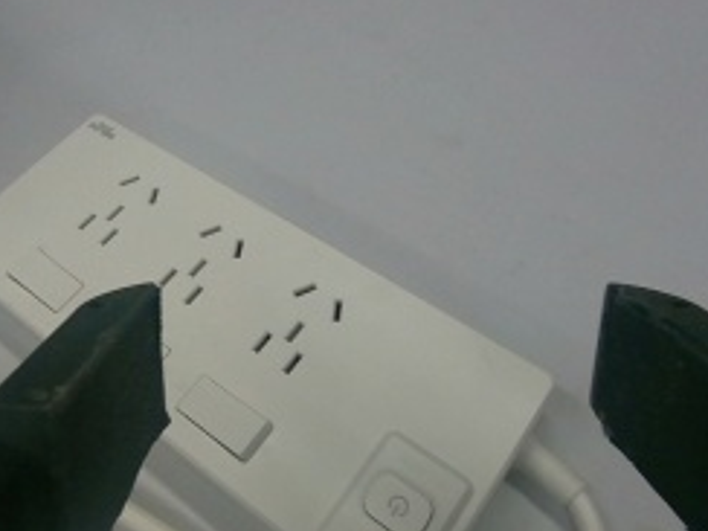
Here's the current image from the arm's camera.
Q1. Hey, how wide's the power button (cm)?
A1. ~1.8 cm

